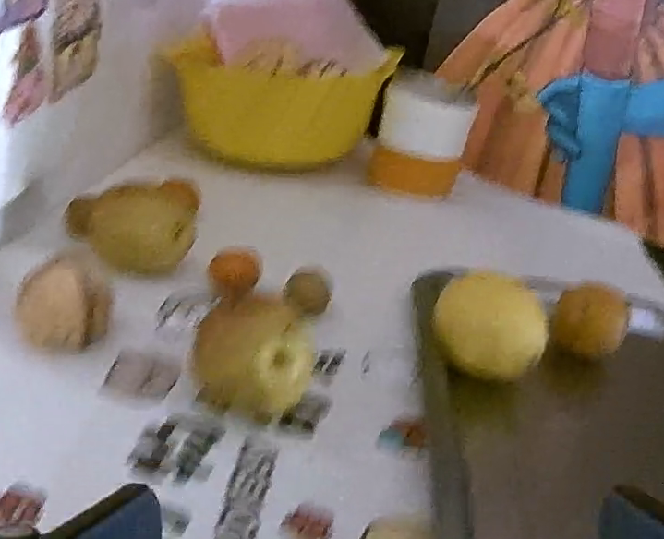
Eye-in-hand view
* **nearer to lens (the surface at (623, 94) / the surface at (615, 437)):** The surface at (615, 437)
* **nearest to cam (the surface at (494, 303)|the surface at (66, 81)):** The surface at (494, 303)
* **range to the surface at (429, 274):** 17 inches
* **farther item, the surface at (295, 185) vs the surface at (254, 480):** The surface at (295, 185)
